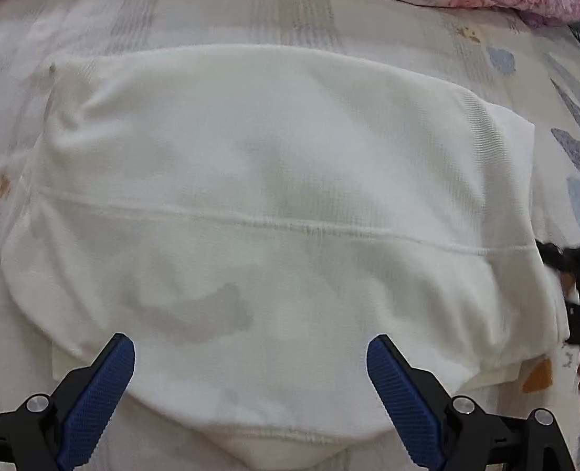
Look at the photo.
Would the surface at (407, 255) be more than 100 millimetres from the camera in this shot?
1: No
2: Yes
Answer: 2
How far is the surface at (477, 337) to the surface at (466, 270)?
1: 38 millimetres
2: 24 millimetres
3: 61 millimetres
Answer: 3
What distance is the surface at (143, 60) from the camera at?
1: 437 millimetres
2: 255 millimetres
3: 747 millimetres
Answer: 2
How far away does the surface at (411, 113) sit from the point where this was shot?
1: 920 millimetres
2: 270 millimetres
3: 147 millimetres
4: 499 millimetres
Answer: 2
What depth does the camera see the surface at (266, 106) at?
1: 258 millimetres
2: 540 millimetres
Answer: 1
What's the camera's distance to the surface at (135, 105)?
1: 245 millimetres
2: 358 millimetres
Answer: 1
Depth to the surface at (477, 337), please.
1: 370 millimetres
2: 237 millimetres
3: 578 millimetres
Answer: 2
